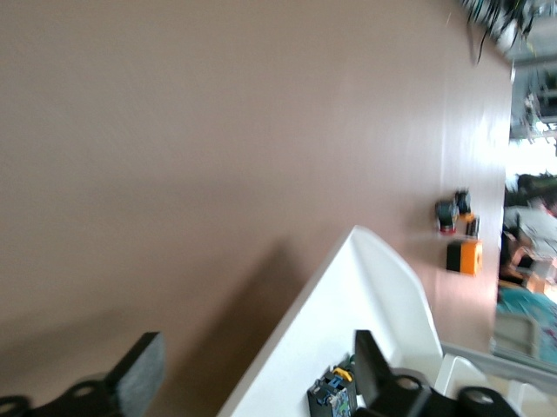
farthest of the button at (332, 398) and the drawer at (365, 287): drawer
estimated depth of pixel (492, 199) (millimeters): 1234
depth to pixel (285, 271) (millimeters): 409
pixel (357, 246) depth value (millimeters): 395
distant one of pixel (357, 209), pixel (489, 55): pixel (489, 55)
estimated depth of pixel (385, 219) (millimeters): 597
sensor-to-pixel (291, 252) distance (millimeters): 415
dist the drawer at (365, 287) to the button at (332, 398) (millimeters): 138
